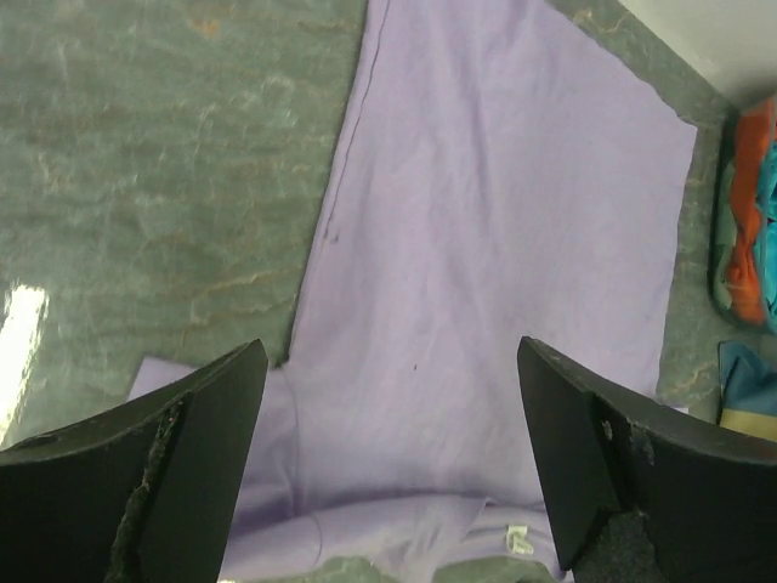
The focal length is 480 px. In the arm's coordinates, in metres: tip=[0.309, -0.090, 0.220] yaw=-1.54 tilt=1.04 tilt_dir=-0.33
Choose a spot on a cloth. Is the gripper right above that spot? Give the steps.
Cloth: pixel (498, 209)
Where the gripper would land: (237, 336)
Gap right in the image ≈ 0.238 m
Gap up in the image ≈ 0.114 m
Image right, in the arm's axes = (cos(yaw), sin(yaw)) = (cos(-1.54), sin(-1.54)) = (0.031, -1.000)
Image up, in the arm's axes = (-sin(yaw), cos(yaw)) = (1.000, 0.031)
Move = gap right × image right + gap up × image up = 0.238 × (0.031, -1.000) + 0.114 × (1.000, 0.031) = (0.121, -0.234) m
New position = tip + move = (0.309, -0.090) + (0.121, -0.234) = (0.430, -0.324) m
Distance to move = √(0.121² + (-0.234)²) = 0.263 m
Lined up (within 0.02 m)? 0.263 ≥ 0.02, so no
